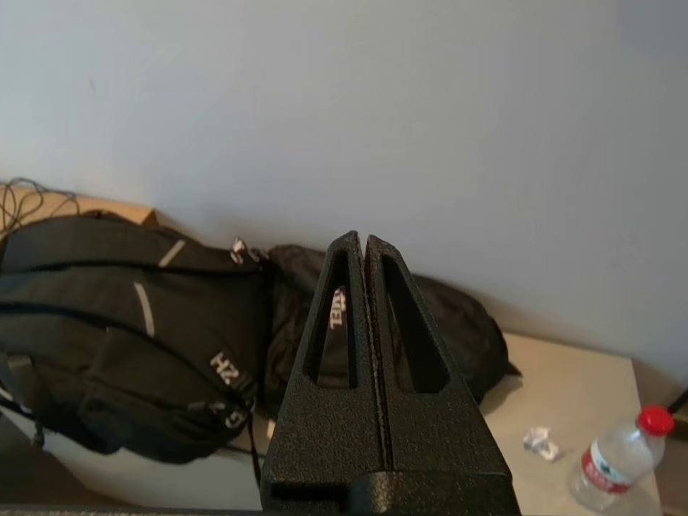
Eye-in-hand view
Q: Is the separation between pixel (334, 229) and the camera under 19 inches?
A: no
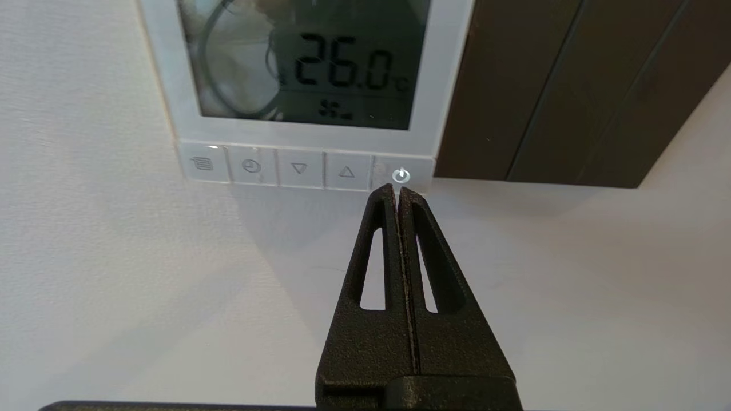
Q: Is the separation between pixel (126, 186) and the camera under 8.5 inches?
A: yes
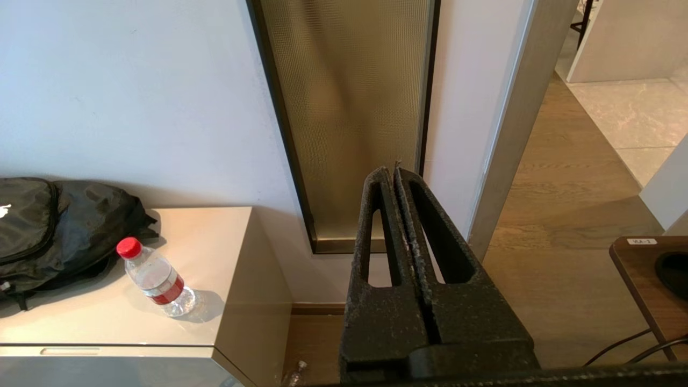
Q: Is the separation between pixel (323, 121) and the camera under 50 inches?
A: yes
